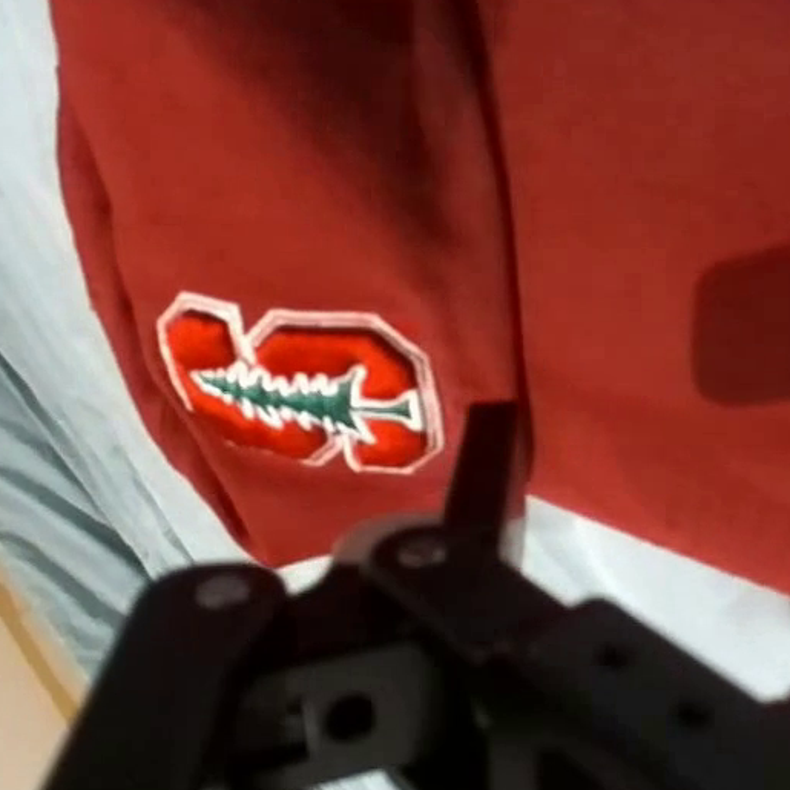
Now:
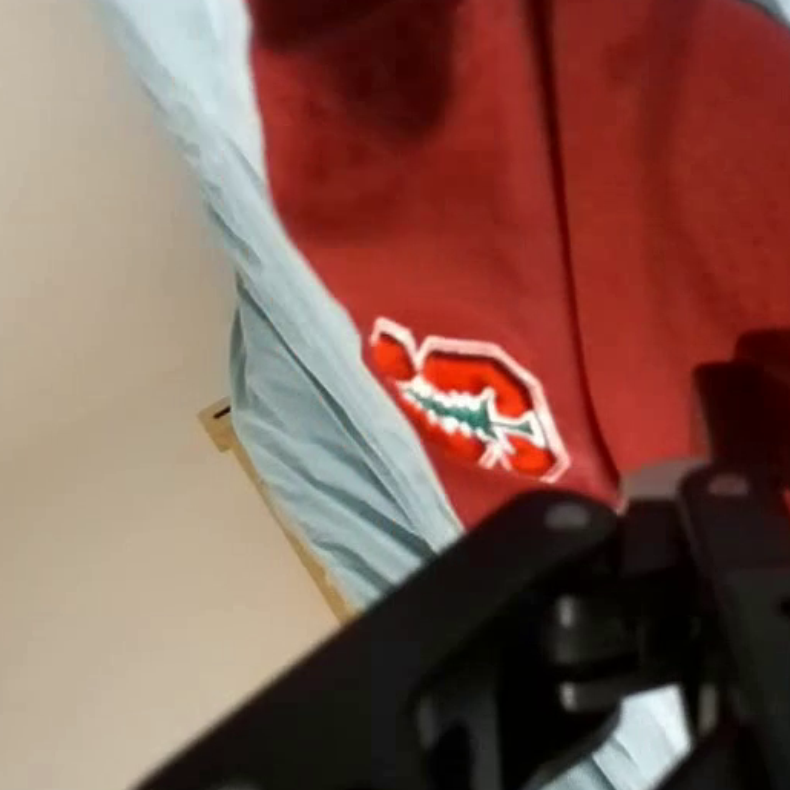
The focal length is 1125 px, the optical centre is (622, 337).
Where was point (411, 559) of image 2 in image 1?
[99, 551]
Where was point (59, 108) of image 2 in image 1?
out of view
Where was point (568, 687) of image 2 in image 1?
on the gripper
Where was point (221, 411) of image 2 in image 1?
out of view
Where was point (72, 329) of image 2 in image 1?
out of view
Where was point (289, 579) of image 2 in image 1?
out of view
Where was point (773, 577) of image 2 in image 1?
on the gripper
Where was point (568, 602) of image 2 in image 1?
on the gripper
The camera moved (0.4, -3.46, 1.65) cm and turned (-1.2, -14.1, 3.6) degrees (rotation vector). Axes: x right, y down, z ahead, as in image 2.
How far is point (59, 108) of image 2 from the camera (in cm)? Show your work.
Match in image 1: out of view, so can't triangulate
Depth by eye ≈ 156.5 cm
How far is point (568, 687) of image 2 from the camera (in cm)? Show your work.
Match in image 1: it moves with the camera, so can't triangulate
Depth by eye ≈ 12.0 cm
